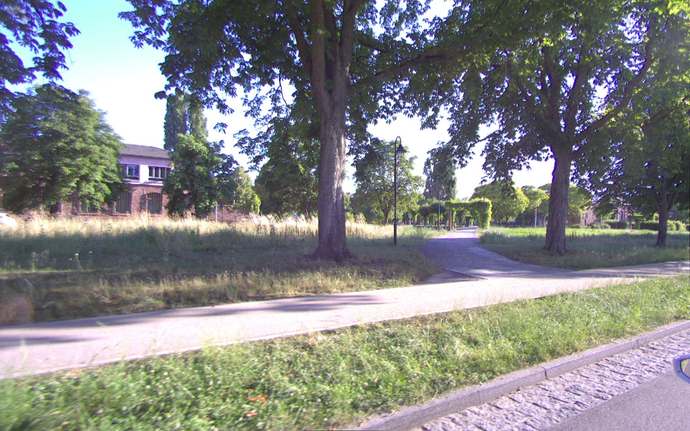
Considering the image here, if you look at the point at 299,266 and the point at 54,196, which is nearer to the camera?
the point at 299,266

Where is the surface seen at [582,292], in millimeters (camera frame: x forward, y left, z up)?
(7163, -4759, -1453)

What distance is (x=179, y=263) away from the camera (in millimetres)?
9314

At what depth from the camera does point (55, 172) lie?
78.9ft

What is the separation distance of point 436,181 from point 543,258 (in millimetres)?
5652

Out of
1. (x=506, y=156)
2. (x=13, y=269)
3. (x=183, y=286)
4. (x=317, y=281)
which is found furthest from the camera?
(x=506, y=156)

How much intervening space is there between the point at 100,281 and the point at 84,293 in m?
0.77

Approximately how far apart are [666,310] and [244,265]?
309 inches

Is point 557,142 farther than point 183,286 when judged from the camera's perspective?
Yes

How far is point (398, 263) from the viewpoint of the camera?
948cm

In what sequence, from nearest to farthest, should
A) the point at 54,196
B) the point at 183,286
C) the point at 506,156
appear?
the point at 183,286 < the point at 506,156 < the point at 54,196

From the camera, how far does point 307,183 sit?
106 ft

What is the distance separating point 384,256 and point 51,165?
86.1 ft

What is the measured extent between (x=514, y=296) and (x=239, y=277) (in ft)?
17.9

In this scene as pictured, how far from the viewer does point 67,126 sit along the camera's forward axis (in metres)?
24.7

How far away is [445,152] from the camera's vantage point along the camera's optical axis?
1606 centimetres

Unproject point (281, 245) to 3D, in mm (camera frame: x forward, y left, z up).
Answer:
(13062, 2441, -959)

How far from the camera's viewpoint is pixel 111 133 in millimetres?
26875

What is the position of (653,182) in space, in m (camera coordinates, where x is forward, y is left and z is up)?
(19.38, -16.78, 1.85)

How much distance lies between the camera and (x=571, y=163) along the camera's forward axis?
1482 centimetres

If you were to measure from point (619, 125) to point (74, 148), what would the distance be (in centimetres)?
2998

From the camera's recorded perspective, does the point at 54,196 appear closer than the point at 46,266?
No

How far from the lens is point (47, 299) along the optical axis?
5.42 meters
